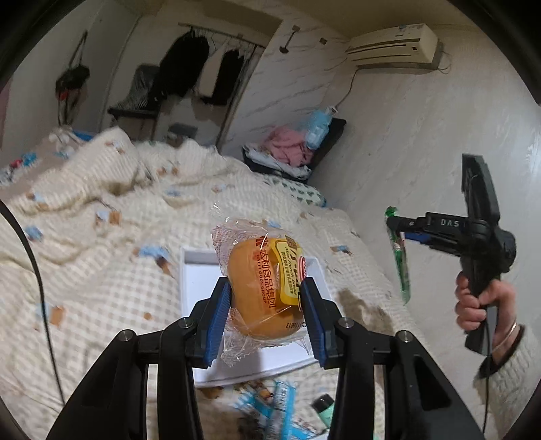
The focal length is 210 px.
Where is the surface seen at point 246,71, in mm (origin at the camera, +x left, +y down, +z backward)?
(172, -1459, -1499)

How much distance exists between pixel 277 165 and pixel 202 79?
1.12m

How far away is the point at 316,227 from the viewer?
2.437 feet

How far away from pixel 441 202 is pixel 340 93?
49.31 inches

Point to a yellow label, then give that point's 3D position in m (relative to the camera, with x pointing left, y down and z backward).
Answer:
[289,276], at (-0.014, 0.026, -0.116)

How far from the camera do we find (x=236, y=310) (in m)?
0.12

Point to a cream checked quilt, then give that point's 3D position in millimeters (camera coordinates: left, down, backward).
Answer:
(101, 237), at (283, 11, -276)

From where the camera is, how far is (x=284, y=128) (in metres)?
1.31

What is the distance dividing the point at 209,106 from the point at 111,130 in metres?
1.69

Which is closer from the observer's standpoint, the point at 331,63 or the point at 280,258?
the point at 280,258

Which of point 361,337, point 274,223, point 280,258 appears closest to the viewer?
point 361,337

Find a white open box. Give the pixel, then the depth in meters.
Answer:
[199, 280], 0.311 meters

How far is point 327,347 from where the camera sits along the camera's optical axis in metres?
0.07

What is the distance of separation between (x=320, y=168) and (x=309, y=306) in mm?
1486

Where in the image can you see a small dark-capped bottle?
(324, 407)

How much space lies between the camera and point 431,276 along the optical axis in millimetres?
572

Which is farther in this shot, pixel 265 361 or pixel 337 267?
pixel 337 267

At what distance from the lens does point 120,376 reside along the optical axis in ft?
0.14

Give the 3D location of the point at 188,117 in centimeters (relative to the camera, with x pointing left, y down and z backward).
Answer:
(82.7, -120.4, -188.0)

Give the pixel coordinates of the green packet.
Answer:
[400, 261]

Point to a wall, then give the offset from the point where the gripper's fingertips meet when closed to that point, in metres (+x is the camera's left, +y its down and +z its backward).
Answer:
[423,152], offset (-0.699, -0.378, -0.542)

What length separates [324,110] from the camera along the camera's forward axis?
1.29 metres

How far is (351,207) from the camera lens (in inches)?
42.53
